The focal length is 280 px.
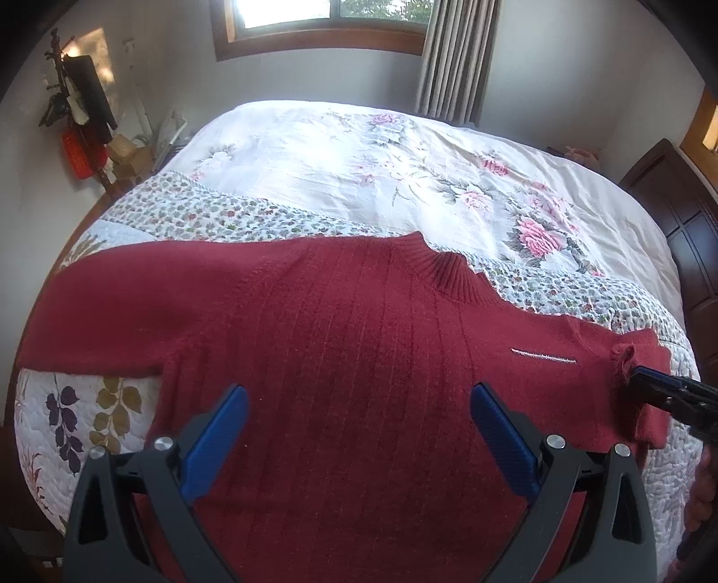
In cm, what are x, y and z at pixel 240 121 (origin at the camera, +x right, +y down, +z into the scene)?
(-46.9, -72.9, 83.9)

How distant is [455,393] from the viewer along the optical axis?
17.4 cm

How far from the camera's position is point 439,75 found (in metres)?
1.026

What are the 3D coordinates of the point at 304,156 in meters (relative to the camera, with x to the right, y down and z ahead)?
(-0.162, -0.441, 0.717)

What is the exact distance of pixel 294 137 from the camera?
769 millimetres

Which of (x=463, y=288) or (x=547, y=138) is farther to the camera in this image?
(x=547, y=138)

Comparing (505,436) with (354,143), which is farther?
(354,143)

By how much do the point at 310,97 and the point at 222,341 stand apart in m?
1.792

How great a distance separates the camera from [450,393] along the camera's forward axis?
0.174 meters

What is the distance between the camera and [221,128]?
32.28 inches

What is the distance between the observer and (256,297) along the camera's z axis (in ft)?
0.714

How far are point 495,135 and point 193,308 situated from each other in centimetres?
176.3

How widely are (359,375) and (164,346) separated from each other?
6.16 inches

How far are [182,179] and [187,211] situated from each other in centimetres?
12.6

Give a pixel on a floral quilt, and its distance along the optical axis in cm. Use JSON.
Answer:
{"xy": [251, 215], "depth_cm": 37.1}

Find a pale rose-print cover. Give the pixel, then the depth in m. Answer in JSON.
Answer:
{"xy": [404, 180], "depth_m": 0.645}

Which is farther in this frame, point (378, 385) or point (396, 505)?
point (378, 385)

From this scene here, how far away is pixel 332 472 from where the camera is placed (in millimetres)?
150

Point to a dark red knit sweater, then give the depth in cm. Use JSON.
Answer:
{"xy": [359, 341], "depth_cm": 19.9}

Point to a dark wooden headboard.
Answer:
(691, 233)

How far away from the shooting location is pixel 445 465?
14.6cm
